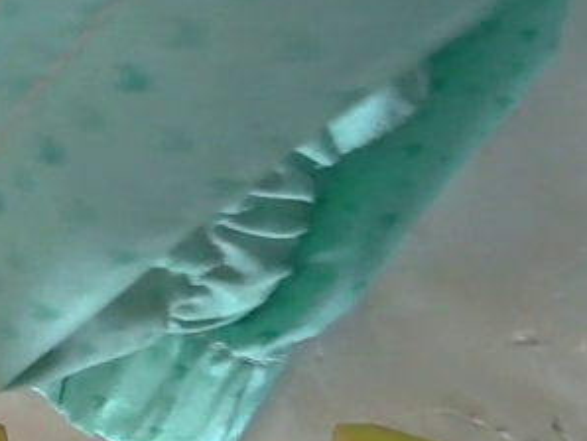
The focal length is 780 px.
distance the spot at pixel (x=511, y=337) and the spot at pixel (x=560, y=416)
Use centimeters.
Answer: Best guess: 1 cm.
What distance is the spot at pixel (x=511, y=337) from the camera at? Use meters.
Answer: Approximately 0.11 m.
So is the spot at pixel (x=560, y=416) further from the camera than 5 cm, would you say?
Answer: yep
